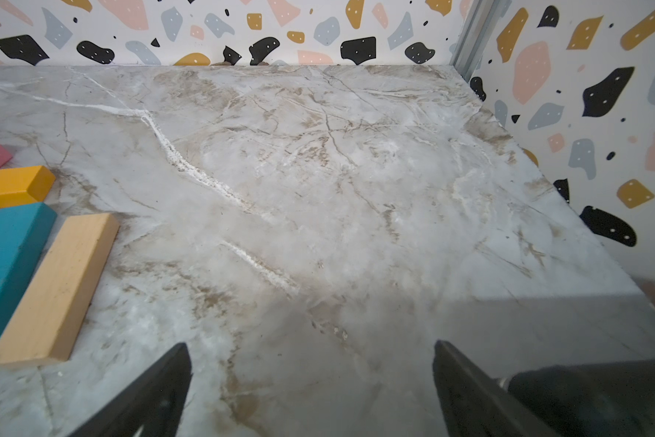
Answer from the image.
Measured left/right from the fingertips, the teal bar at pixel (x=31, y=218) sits 7.9 inches left.
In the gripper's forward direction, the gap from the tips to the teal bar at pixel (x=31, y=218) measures 3.6 inches.
